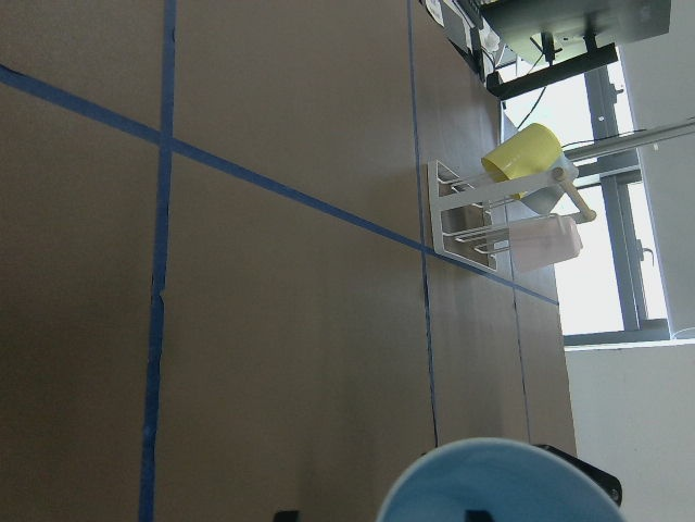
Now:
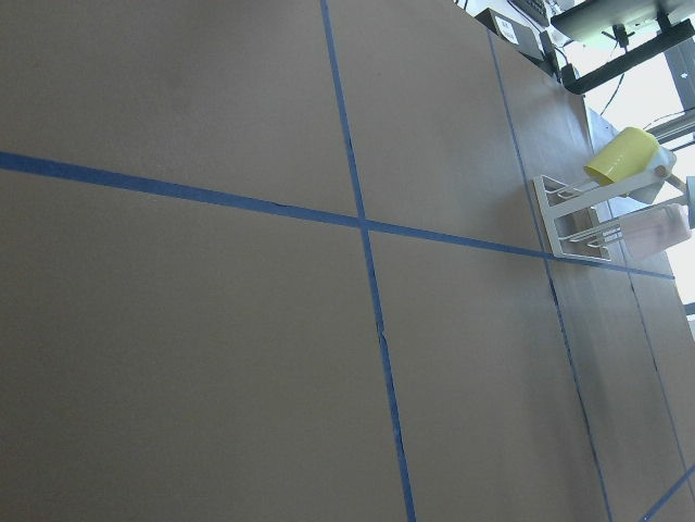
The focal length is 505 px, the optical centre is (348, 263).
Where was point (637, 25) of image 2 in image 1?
[566, 40]
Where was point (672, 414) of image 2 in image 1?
[532, 441]
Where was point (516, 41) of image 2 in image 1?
[442, 23]
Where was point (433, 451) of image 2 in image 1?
[206, 463]
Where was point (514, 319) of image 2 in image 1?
[369, 311]
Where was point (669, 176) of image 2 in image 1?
[568, 187]
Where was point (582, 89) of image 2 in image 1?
[502, 94]
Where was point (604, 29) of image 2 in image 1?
[532, 35]
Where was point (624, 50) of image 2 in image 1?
[549, 64]
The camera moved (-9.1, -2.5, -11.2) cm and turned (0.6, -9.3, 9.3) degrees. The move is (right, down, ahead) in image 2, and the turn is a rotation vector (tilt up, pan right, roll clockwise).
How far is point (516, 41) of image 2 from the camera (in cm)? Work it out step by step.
In image 1: (442, 23)
Lens distortion: small
Without the rotation = (442, 23) rotated by (-0.6, 9.3, -9.3) degrees = (487, 1)
Shift in y = 1 - 41 = -40 px
Pixels from centre = 1 - 263 = -262 px
Depth = (focal length × move down - pixels from centre × move ahead) / shift = (505 × (-2.5) - (-262) × (-11.2)) / (-40) = (-1262.5 - 2934.4) / (-40) = -4196.9 / (-40) = 104.9 cm
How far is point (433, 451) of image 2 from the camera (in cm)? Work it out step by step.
In image 1: (206, 463)
Lens distortion: small
Without the rotation = (206, 463) rotated by (-0.6, 9.3, -9.3) degrees = (324, 477)
Shift in x = 324 - 433 = -109 px
Pixels from centre = 324 - 348 = -24 px
Depth = (focal length × move right - pixels from centre × move ahead) / shift = (505 × (-9.1) - (-24) × (-11.2)) / (-109) = (-4595.5 - 268.8) / (-109) = -4864.3 / (-109) = 44.6 cm
